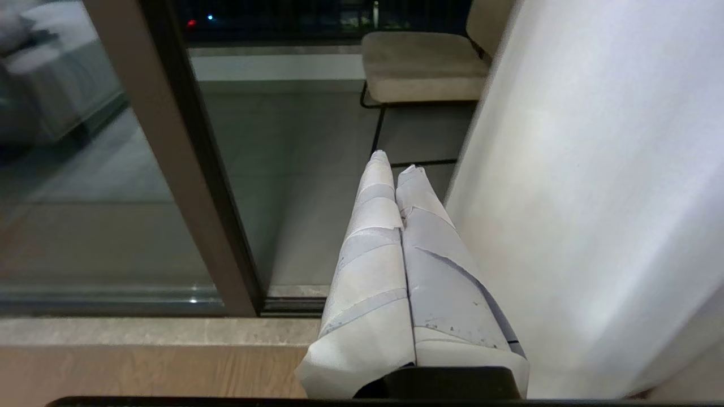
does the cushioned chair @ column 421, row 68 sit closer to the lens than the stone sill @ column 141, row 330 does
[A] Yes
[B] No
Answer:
[B] No
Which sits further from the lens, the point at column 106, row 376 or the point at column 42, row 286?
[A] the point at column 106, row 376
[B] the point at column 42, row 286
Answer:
[B] the point at column 42, row 286
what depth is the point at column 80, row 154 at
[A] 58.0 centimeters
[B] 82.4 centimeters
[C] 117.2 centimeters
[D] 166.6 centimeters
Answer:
[D] 166.6 centimeters
